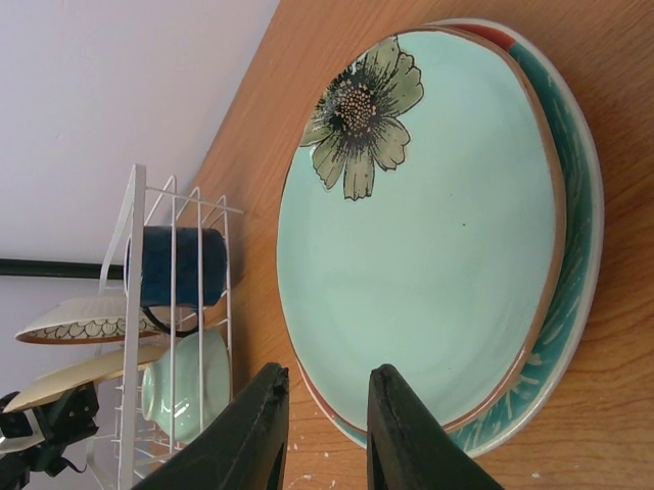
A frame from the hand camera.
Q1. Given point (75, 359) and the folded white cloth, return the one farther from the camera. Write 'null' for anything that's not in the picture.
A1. null

